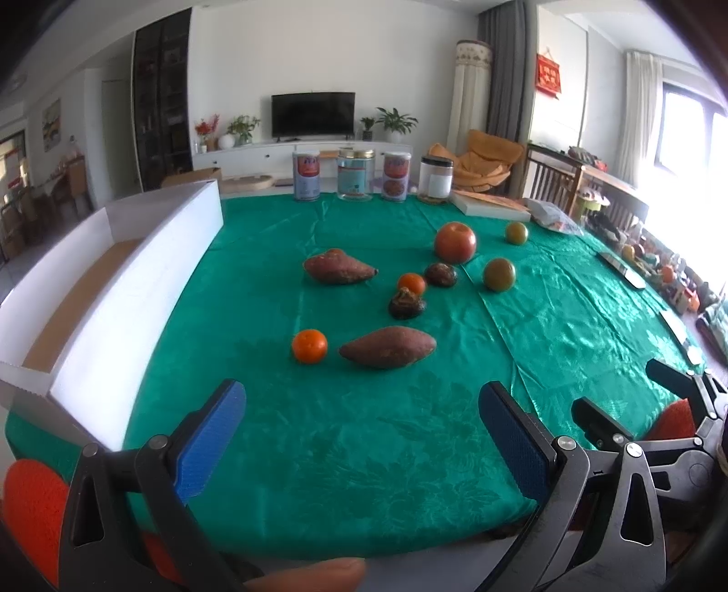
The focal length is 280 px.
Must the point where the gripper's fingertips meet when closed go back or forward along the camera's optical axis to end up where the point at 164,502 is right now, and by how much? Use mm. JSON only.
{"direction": "back", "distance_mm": 91}

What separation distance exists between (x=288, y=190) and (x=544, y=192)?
7.530ft

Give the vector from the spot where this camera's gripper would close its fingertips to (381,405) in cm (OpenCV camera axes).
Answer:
(1.9, 5.4, 10.1)

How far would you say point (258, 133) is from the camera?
8.126 ft

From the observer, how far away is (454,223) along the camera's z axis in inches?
16.32

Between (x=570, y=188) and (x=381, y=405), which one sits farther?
(x=570, y=188)

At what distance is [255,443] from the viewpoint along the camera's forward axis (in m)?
0.194

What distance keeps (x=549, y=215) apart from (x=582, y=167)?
1578 millimetres

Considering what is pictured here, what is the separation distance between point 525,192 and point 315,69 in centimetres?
242.6

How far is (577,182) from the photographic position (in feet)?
4.919

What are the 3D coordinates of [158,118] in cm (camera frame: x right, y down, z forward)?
(-227.0, -205.5, 201.7)

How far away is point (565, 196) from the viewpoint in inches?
65.55

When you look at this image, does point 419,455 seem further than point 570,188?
No

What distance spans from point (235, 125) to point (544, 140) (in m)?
3.154

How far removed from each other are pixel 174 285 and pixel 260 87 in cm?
299.2

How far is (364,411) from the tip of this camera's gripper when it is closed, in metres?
0.112

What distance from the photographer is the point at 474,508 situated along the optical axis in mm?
155

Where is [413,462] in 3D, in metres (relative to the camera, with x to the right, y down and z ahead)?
(0.041, 0.124, 0.189)

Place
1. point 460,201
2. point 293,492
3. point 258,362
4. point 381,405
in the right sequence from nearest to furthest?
1. point 293,492
2. point 381,405
3. point 258,362
4. point 460,201

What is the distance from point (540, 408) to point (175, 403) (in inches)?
13.86

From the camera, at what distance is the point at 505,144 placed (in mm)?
1995

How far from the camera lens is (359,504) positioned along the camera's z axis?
0.162 m

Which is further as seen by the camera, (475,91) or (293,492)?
(475,91)

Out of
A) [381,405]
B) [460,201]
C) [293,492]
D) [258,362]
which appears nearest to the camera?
[293,492]

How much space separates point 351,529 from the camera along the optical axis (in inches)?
5.75

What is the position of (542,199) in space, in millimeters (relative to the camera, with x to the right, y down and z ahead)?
(1576, -886, 1959)

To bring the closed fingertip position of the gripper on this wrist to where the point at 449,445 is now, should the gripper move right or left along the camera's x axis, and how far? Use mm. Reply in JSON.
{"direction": "right", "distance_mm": 73}
